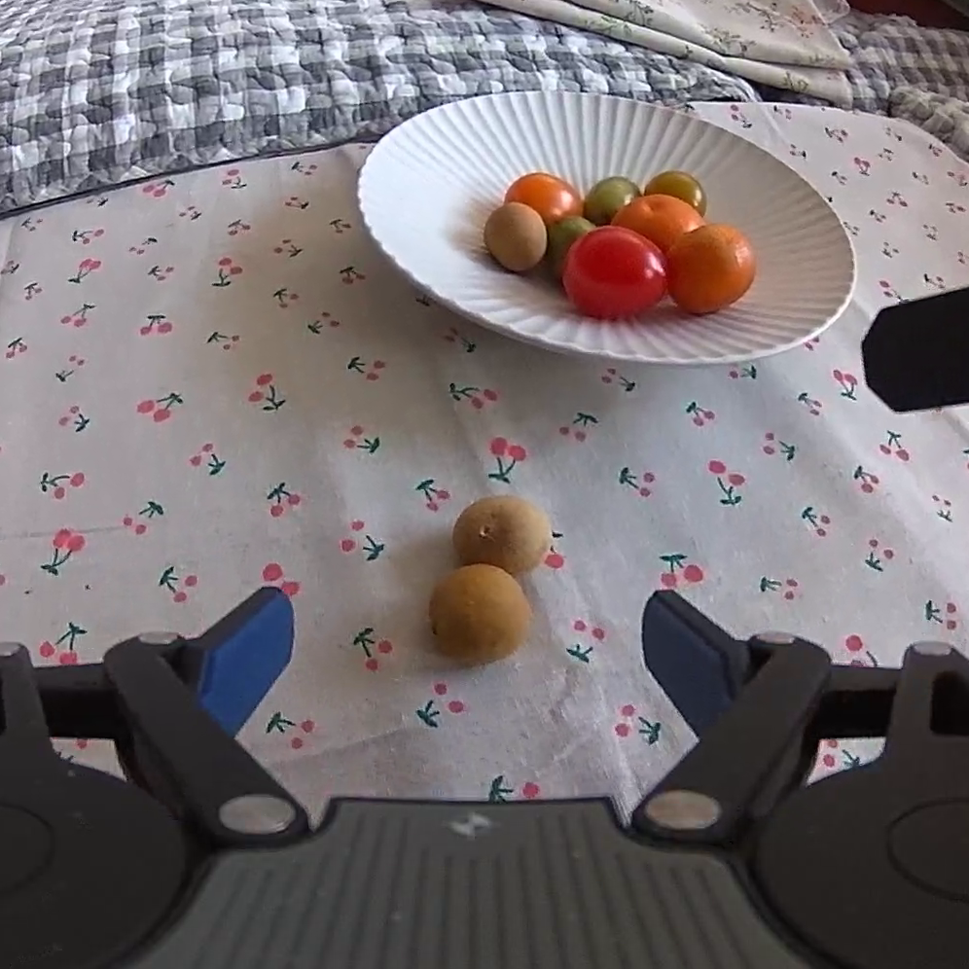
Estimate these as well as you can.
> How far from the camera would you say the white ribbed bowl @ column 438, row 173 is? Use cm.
32.0 cm.
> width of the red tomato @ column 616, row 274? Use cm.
3.8 cm.
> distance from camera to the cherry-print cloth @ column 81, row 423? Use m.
0.249 m.
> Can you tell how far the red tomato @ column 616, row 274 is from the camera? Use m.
0.256 m.
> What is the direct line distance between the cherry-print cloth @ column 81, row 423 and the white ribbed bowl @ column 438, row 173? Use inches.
7.5 in.
